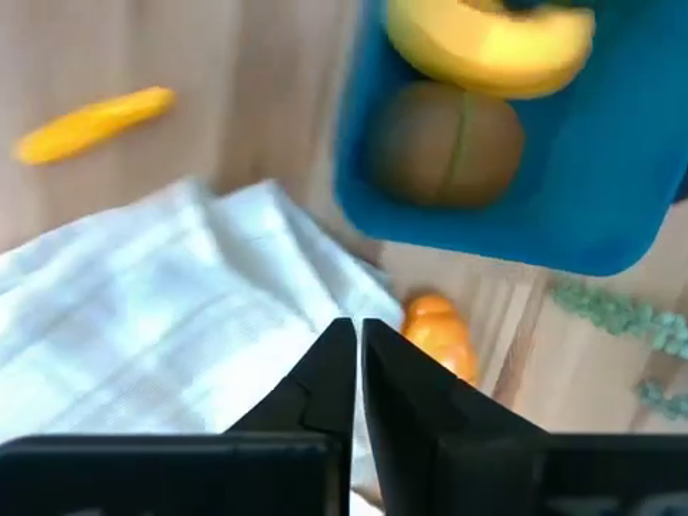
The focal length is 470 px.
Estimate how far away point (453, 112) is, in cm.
17.4
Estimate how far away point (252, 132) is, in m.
0.210
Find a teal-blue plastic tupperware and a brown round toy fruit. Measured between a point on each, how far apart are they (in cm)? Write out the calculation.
Teal-blue plastic tupperware: pixel (614, 129), depth ≈ 19.2 cm
Brown round toy fruit: pixel (449, 131), depth ≈ 17.4 cm
Difference in the image plane ≈ 7.4 cm
Depth difference = 19.2 − 17.4 = 1.8 cm
Straight-line distance = √(difference in the image plane² + depth difference²) = √(7.4² + 1.8²) = 7.6 cm
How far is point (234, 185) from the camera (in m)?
0.217
